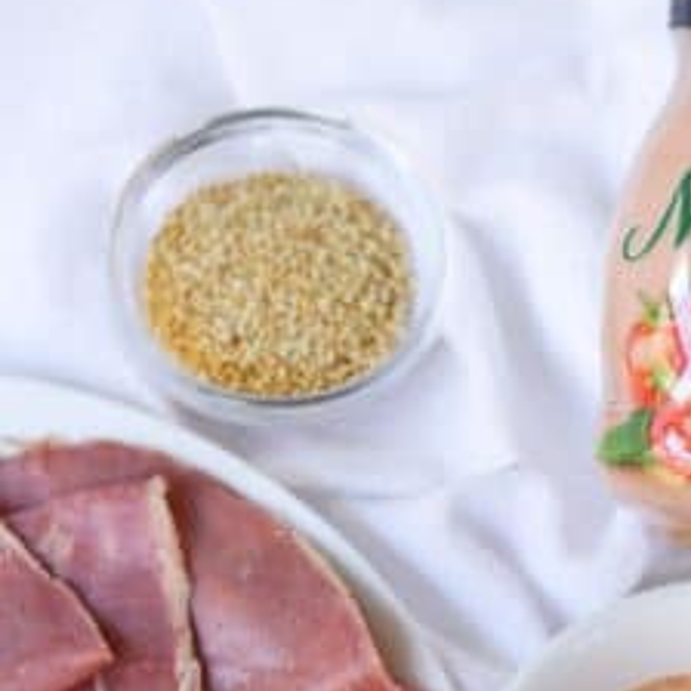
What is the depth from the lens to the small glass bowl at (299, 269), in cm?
69.2
